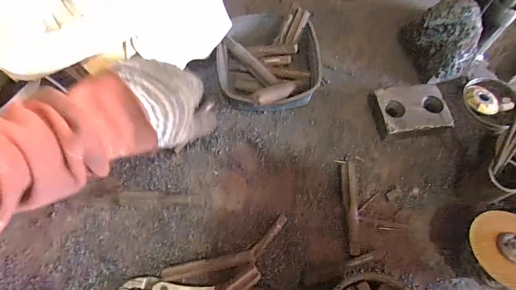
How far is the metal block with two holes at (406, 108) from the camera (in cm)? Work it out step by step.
Endpoints: (373, 117), (448, 105)
Real size ≈ 11.5 cm
Apparent size = sqrt((448 - 373)^2 + (117 - 105)^2) = 76 px
Focal length ≈ 310 px
Depth = focal length * real size / apparent size = 310 * 11.5 / 76 = 46.9 cm
